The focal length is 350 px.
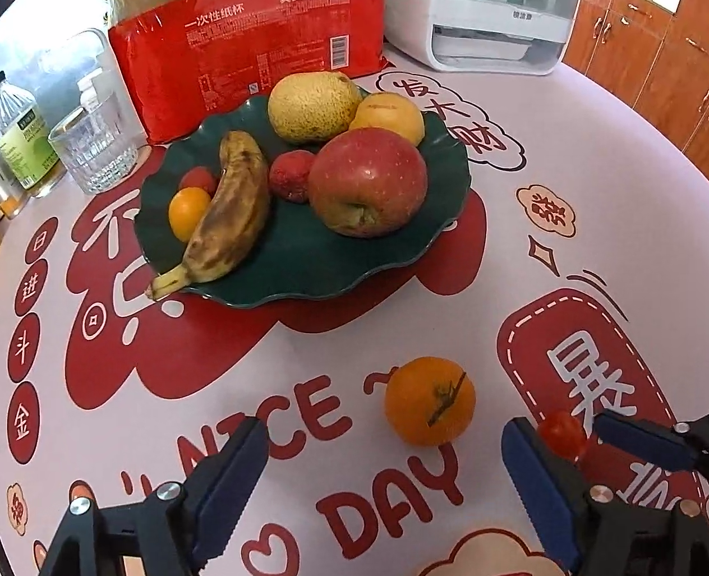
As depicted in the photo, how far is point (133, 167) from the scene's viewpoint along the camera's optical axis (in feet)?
0.958

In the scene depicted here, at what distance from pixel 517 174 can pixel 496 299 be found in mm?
133

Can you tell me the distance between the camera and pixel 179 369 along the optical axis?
0.172 meters

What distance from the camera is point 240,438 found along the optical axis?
97mm

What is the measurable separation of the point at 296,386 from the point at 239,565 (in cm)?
9.7

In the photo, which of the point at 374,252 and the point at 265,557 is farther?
the point at 374,252

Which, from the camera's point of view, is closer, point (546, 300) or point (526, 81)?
point (546, 300)

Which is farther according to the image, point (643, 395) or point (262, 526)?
point (643, 395)

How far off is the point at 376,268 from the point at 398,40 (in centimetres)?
39.4

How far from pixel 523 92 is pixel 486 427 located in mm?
412

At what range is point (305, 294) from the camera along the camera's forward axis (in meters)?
0.162

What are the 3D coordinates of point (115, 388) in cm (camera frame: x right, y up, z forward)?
(-14.7, -5.5, 16.7)

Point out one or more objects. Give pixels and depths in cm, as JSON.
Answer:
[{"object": "green plate", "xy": [308, 260], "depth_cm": 19.7}, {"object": "printed tablecloth", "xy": [635, 187], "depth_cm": 26.1}, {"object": "orange", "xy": [429, 401], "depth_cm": 12.5}, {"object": "small tomato", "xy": [562, 432], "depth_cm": 12.6}]

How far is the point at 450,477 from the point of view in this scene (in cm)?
13.8

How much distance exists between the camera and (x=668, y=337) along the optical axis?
0.557 ft

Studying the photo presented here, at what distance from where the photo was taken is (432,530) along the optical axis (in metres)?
0.125

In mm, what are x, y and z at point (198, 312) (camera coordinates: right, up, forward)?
(-94, -12, 192)

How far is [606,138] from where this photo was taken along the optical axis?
1.019 feet
